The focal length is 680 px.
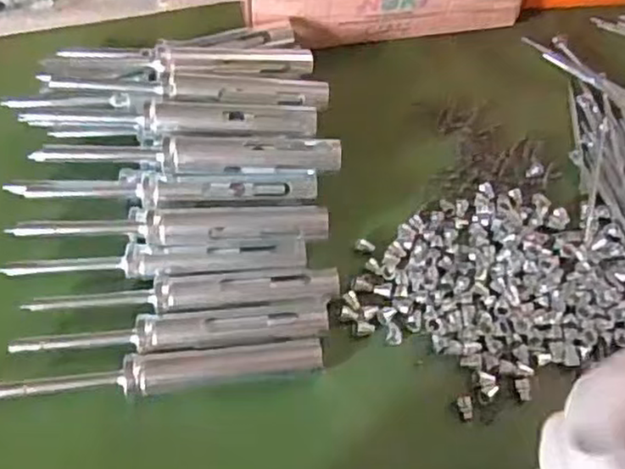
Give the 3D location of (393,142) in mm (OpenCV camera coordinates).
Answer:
(47, -54, 394)

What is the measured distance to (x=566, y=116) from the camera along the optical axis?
0.404 metres

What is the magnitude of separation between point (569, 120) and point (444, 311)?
0.154m

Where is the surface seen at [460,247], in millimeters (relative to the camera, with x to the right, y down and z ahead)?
(77, 6, 352)

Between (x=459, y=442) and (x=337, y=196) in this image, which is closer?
(x=459, y=442)

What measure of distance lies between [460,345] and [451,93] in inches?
6.53

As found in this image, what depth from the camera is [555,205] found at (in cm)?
36.7

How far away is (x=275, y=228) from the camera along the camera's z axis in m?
0.331

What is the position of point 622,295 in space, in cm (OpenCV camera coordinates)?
(15.4, 3.0, 33.9)

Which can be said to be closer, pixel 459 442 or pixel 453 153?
pixel 459 442

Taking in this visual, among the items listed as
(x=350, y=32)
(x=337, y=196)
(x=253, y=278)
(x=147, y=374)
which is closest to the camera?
(x=147, y=374)

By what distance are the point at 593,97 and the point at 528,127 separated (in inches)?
1.91

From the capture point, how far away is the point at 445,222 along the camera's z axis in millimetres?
360

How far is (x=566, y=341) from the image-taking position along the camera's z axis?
32.7 cm

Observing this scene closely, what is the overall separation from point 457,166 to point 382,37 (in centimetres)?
10.3

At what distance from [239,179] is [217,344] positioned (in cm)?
8.2

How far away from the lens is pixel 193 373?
30.7 centimetres

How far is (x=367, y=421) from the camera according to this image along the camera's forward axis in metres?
0.310

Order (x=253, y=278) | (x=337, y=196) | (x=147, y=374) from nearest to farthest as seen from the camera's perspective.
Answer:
(x=147, y=374), (x=253, y=278), (x=337, y=196)

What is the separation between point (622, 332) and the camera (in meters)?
0.329

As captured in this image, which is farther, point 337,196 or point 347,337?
point 337,196

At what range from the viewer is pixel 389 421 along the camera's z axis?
12.25 inches
